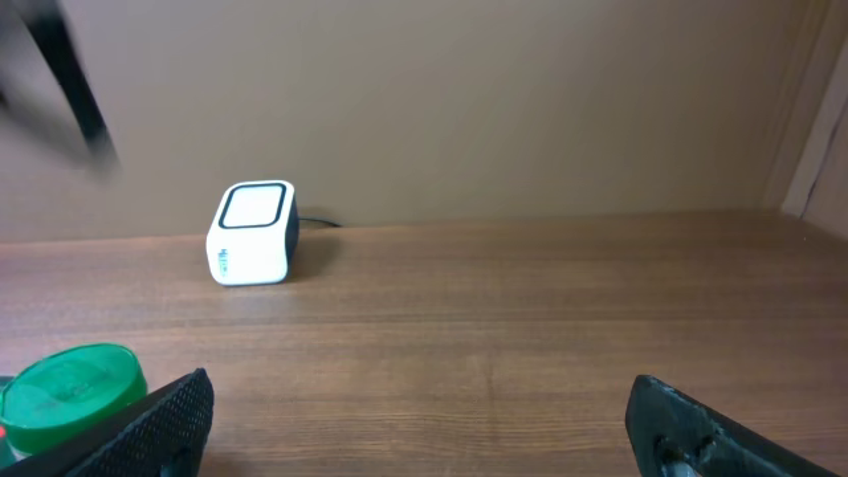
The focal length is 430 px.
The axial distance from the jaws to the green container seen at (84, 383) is 11 cm.
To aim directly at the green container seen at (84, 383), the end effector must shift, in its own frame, down.
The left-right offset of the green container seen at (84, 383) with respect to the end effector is 19 cm to the left.
